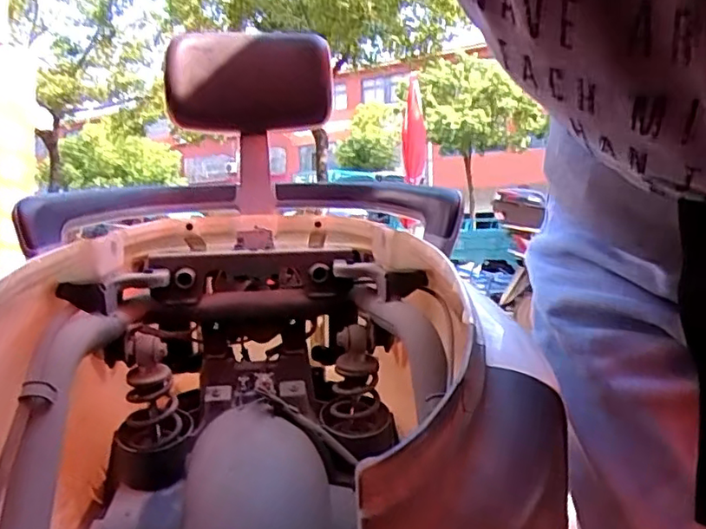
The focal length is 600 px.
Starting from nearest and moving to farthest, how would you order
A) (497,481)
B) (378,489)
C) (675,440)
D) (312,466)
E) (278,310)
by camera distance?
(378,489) < (497,481) < (675,440) < (312,466) < (278,310)

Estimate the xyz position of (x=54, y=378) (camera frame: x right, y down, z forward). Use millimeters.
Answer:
(-237, 91, 474)

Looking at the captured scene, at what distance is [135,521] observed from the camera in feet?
1.957

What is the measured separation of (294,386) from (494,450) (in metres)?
0.462

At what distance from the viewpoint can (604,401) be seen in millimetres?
389

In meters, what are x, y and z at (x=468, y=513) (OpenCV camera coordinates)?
(0.039, 0.084, 0.202)

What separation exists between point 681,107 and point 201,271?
1.742ft

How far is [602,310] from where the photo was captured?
1.337 feet

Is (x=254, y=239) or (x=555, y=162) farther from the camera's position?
(x=254, y=239)

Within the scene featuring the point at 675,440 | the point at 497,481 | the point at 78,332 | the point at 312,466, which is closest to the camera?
the point at 497,481

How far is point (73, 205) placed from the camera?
2.066 feet

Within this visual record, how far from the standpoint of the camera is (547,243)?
0.485m

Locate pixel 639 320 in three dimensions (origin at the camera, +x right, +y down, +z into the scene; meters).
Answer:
(0.189, 0.037, 0.394)

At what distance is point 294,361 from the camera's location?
70.4 centimetres

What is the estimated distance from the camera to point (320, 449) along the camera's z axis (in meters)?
0.645

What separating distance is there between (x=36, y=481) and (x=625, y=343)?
427 mm

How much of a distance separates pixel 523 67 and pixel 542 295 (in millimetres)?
227

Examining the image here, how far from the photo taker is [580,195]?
15.82 inches

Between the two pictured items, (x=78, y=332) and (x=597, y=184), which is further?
(x=78, y=332)

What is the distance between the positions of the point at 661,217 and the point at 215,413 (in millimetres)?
489

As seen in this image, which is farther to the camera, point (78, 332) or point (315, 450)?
point (315, 450)

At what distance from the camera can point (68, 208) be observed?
0.622m
